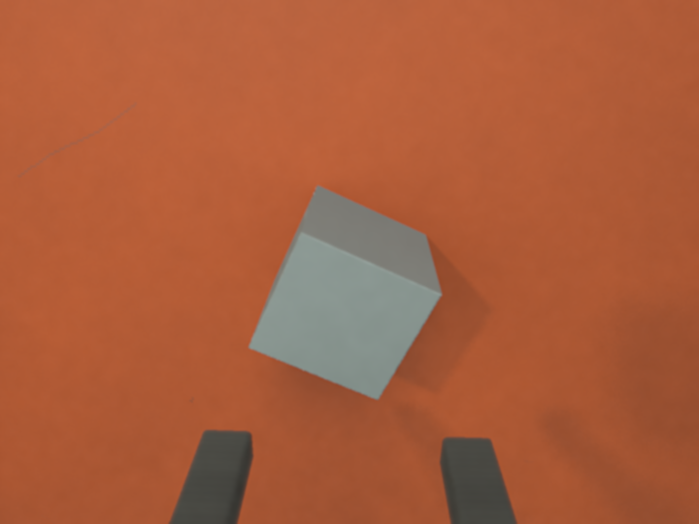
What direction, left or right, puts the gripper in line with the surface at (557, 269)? Right
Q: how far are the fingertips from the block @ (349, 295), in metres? 0.047 m
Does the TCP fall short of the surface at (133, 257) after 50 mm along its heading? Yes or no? Yes
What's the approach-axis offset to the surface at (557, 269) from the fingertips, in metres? 0.092 m
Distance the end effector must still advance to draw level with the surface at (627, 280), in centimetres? 9.1 cm
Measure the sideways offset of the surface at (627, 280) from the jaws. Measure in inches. Right: 4.1 in
